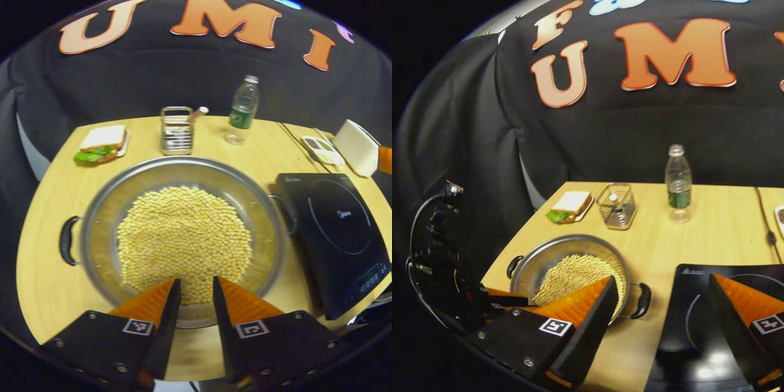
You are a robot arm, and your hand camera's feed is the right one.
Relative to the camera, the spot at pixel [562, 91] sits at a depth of 26.4 inches.
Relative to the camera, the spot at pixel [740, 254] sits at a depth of 11.5 inches.
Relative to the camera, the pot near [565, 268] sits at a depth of 16.5 inches.
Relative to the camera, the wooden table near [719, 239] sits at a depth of 13.7 inches.
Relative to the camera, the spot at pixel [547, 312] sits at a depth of 3.6 inches.
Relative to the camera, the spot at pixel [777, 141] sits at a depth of 15.4 inches.
